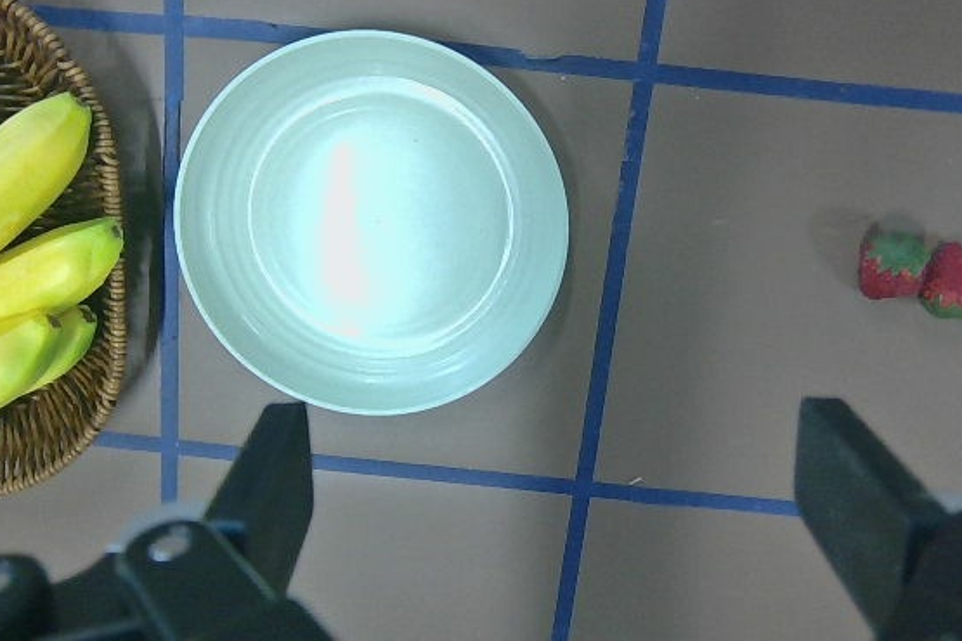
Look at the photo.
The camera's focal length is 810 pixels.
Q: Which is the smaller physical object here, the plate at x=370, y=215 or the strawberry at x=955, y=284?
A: the strawberry
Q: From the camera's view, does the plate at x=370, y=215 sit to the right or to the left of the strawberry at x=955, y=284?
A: left
